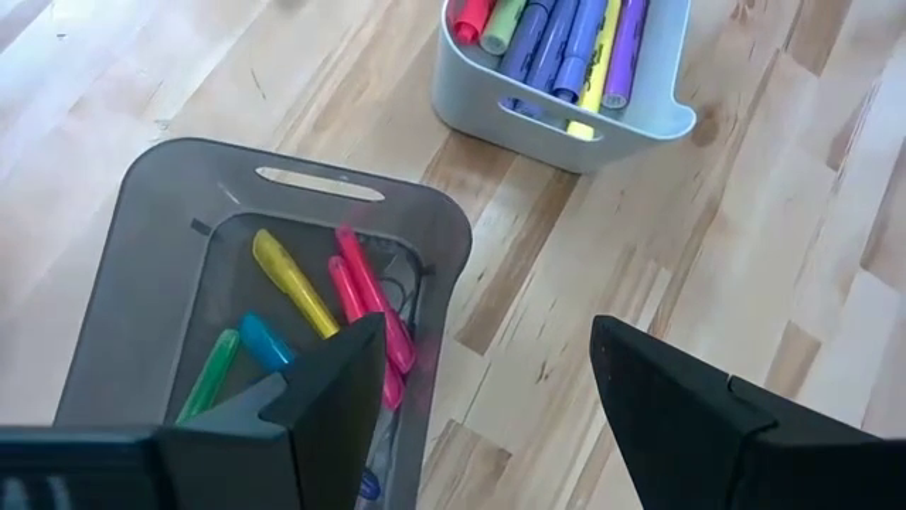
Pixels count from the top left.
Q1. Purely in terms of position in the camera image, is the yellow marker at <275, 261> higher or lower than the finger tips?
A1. higher

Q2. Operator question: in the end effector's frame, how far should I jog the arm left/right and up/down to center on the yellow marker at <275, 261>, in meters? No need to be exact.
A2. 0.11 m left, 0.03 m down

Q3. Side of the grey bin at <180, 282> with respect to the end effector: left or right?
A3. left

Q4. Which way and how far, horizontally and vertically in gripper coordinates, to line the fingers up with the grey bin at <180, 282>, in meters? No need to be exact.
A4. 0.15 m left, 0.04 m down

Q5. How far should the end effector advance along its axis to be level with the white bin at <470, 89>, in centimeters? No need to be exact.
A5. 15 cm

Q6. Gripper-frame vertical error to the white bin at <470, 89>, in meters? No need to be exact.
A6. 0.06 m up

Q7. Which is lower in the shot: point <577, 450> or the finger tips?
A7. point <577, 450>

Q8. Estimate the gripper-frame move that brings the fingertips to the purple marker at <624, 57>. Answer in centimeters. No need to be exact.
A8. 10 cm right, 8 cm up, 24 cm forward

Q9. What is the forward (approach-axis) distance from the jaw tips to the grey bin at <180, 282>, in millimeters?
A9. 120 mm

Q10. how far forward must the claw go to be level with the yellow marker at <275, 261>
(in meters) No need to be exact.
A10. 0.14 m

